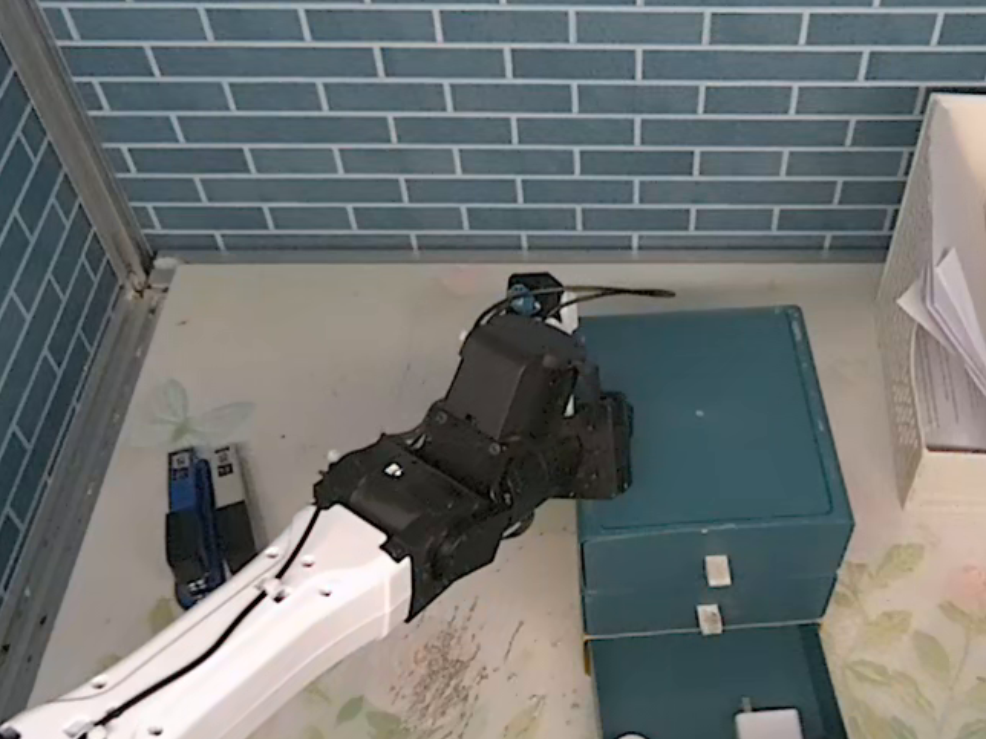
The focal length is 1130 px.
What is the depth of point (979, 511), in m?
1.024
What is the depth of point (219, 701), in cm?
47.1
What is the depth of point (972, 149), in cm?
102.2
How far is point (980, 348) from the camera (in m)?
0.888
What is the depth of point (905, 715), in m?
0.914
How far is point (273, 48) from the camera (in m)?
1.074
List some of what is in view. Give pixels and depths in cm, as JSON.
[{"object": "blue stapler", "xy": [192, 485], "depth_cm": 102.0}, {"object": "black stapler", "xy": [227, 459], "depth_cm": 102.7}, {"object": "white paper stack", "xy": [937, 296], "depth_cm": 85.4}]
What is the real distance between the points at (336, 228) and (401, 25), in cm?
28.0
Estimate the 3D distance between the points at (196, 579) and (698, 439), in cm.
46.1
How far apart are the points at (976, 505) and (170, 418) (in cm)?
77.0
